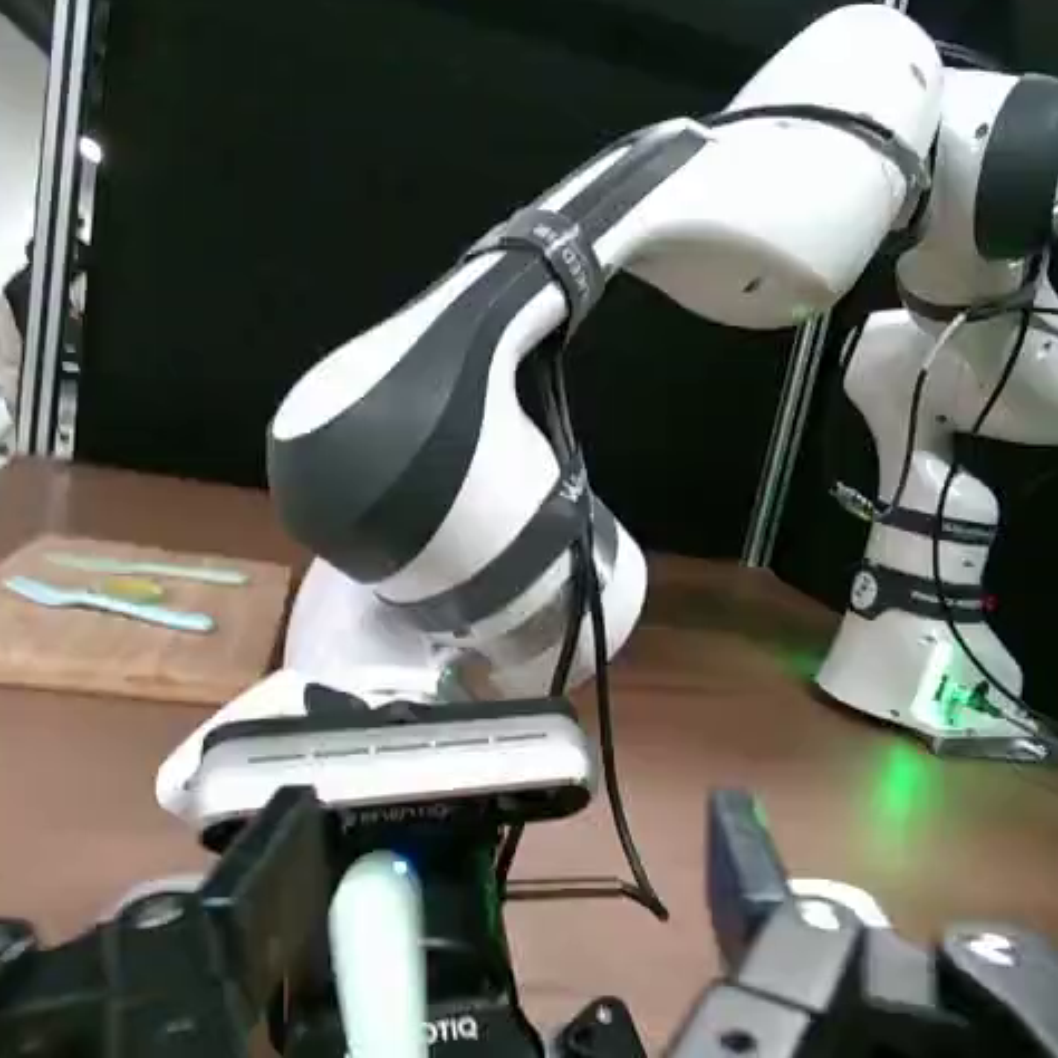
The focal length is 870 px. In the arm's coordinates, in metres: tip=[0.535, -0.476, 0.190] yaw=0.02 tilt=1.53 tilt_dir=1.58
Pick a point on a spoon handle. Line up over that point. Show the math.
Spoon handle: at (376, 947)
Going straight down, the gripper lands: below the picture
Gap right in the picture: about -0.027 m
Gap up in the picture: about 0.046 m
Picture right, in the arm's axes = (cos(yaw), sin(yaw)) = (cos(0.02), sin(0.02)) = (1.000, 0.020)
Picture up, in the arm's axes = (-sin(yaw), cos(yaw)) = (-0.020, 1.000)
Move = gap right * picture right + gap up * picture up = -0.027 * (1.000, 0.020) + 0.046 * (-0.020, 1.000) = (-0.028, 0.045) m
New position = tip + move = (0.535, -0.476) + (-0.028, 0.045) = (0.507, -0.431) m
Length of the move = sqrt((-0.028)^2 + 0.045^2) = 0.053 m
Lined up to begin with (within 0.02 m)? 0.053 >= 0.02, so no
